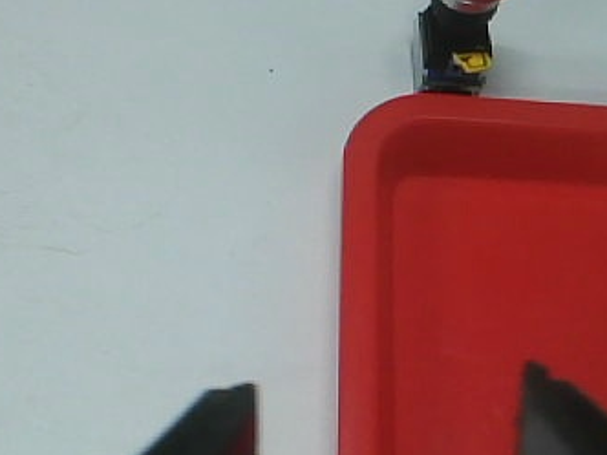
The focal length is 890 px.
What's the camera depth reading for the spot at (428,410)? -> 13.5 inches.
depth from camera for the spot at (521,150) -> 15.1 inches.
Need depth of the spot at (545,229) from the camera. -> 15.1 inches.
Compute the depth of the spot at (255,88) in camera coordinates. -> 16.2 inches.
Which of these is closer to the viewer: the spot at (576,97) or the spot at (346,291)? -> The spot at (346,291).
Quick one: depth of the spot at (353,322)? -> 12.8 inches.
Measure how far the spot at (255,88) and the spot at (353,322) are from each other. -> 5.4 inches.
What's the distance between the spot at (428,410) and the spot at (346,291)? -> 2.3 inches.
